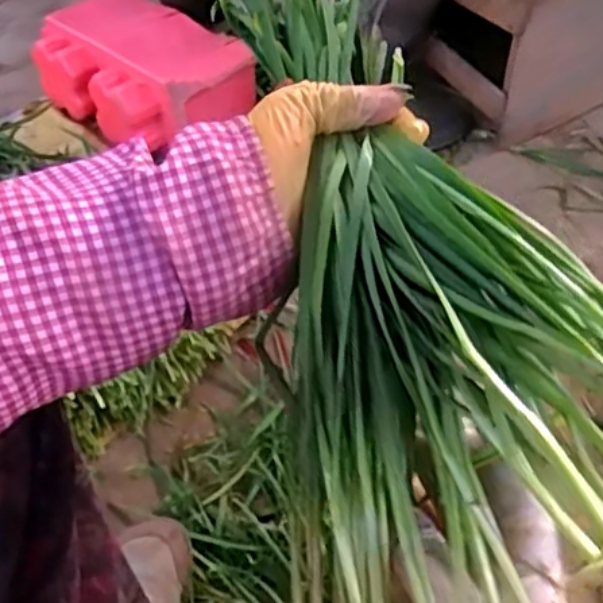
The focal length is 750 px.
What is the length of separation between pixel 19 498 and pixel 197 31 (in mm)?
878

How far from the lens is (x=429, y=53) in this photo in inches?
41.11

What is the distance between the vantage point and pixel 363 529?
11.19 inches

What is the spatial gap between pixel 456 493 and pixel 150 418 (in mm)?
570

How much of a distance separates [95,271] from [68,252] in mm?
13

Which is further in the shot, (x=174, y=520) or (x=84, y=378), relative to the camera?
(x=174, y=520)

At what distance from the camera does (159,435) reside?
2.603 ft

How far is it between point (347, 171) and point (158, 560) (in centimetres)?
47.3

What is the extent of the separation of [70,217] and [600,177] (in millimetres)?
899

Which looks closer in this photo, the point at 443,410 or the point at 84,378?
the point at 443,410

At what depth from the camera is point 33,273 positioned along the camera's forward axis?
0.288 metres

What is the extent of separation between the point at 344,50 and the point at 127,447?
21.24 inches

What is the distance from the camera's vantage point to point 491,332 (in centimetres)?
26.8

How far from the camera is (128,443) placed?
78.8 cm

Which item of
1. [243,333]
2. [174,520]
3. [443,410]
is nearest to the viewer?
[443,410]

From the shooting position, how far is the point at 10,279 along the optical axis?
28.4 cm

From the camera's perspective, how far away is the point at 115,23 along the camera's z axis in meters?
1.078

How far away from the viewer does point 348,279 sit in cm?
30.1

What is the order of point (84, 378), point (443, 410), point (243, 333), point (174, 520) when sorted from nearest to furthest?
point (443, 410) < point (84, 378) < point (174, 520) < point (243, 333)

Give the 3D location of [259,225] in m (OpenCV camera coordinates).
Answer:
(-0.018, -0.032, 0.307)

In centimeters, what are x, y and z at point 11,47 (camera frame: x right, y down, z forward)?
(-51.4, -44.8, 125.2)

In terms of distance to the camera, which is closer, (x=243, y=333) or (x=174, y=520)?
(x=174, y=520)

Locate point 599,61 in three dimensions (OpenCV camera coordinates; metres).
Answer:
(0.413, -0.338, 1.054)
